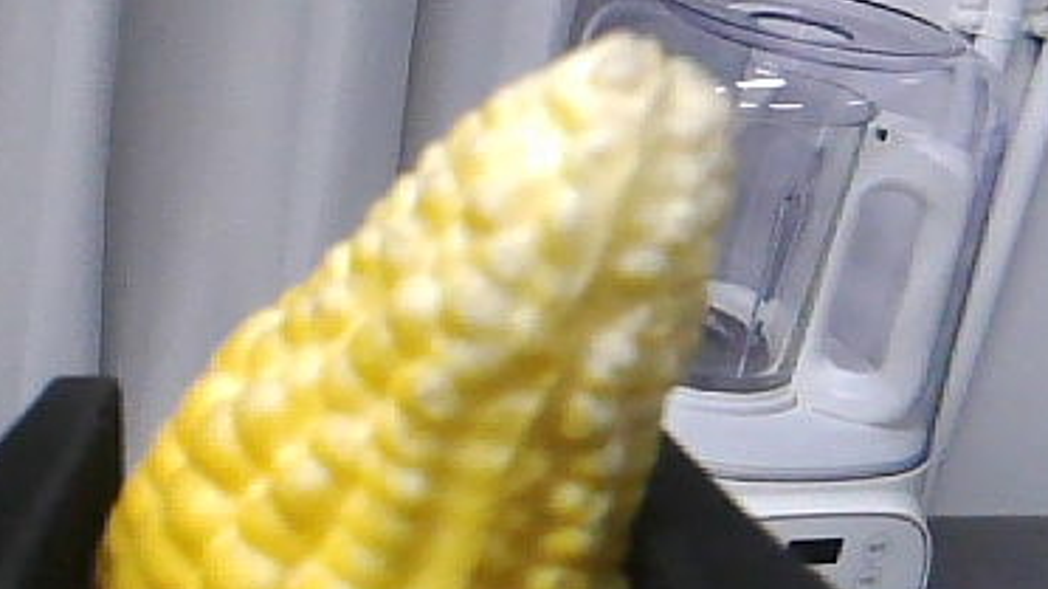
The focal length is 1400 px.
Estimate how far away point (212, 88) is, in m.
0.78
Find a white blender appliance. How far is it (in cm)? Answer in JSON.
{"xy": [869, 119], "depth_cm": 69.9}
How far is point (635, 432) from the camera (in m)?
0.09
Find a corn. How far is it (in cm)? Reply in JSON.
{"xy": [362, 562], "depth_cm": 8.5}
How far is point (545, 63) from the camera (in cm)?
78.1
